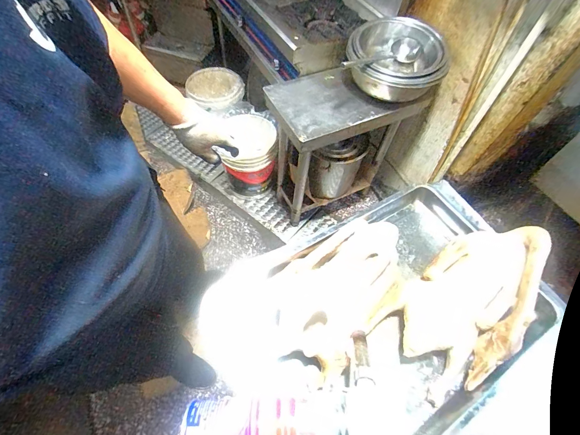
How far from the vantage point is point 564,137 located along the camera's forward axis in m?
1.248

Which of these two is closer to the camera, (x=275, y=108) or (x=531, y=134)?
(x=275, y=108)

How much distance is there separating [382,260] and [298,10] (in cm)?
118.0

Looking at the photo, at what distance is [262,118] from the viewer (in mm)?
1496

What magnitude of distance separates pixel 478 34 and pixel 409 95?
0.276 m

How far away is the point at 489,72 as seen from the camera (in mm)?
1053

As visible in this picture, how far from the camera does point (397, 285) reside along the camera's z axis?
60.1 cm

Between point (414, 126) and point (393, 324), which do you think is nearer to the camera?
point (393, 324)

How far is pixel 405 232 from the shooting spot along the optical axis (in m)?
0.715

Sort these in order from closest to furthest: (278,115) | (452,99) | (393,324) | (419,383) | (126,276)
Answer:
(126,276)
(419,383)
(393,324)
(278,115)
(452,99)

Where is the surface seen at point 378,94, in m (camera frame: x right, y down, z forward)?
(0.316, -0.441, 1.092)

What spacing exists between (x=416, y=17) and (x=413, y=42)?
0.113 m

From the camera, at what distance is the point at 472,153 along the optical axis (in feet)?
3.981

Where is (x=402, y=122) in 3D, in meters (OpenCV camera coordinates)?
(0.539, -0.452, 1.458)

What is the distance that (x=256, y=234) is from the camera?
5.094 ft

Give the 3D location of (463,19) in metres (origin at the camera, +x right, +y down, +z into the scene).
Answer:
(0.606, -0.695, 1.070)

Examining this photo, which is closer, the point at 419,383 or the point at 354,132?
the point at 419,383

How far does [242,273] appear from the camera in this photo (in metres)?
1.474

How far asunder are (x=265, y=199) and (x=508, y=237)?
1.208 m

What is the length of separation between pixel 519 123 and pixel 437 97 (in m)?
0.315

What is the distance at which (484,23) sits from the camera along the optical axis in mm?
1014

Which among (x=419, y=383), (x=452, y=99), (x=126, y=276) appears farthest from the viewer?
(x=452, y=99)

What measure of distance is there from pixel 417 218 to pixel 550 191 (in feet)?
3.850
